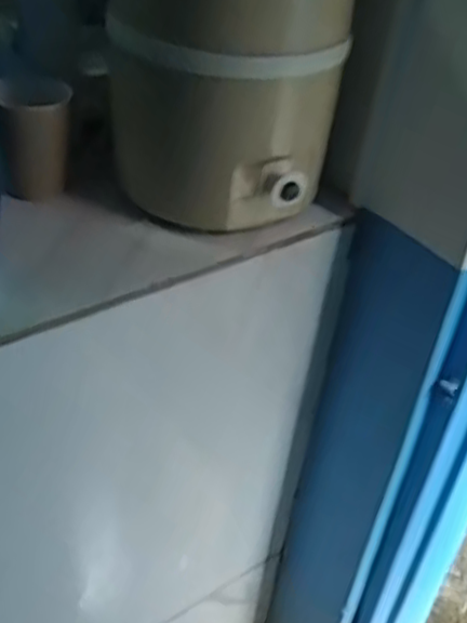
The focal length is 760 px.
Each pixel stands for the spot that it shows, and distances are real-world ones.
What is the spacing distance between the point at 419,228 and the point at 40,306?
0.500 metres

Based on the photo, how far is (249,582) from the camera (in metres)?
1.169

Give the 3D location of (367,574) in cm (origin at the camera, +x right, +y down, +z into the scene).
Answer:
(18.6, 36.7, 105.3)

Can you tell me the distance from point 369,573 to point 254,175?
2.071ft

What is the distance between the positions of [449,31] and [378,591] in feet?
2.583

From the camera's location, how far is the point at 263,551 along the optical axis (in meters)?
1.092

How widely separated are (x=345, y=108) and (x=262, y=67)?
28.9 cm

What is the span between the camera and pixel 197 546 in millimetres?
1037

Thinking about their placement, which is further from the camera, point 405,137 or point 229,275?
point 405,137

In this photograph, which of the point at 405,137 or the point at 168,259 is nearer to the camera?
the point at 168,259

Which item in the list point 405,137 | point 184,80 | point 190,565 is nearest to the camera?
point 184,80

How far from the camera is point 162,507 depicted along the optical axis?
0.989 meters

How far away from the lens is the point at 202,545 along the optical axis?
1.036m

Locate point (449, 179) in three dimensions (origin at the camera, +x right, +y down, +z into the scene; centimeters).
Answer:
(23.4, -14.4, 82.5)

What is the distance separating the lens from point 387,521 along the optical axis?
39.62 inches

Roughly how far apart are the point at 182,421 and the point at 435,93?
0.462 m

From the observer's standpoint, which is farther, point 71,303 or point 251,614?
point 251,614

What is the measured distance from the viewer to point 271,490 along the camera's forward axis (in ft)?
3.374

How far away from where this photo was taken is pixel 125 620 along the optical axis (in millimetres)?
1044

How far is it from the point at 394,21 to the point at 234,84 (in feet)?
0.569

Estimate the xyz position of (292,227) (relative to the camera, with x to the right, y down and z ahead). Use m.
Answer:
(0.056, -0.080, 0.726)

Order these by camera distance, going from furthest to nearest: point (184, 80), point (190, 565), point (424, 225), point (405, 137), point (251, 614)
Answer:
point (251, 614)
point (190, 565)
point (424, 225)
point (405, 137)
point (184, 80)

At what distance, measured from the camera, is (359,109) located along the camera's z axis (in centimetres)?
84.7
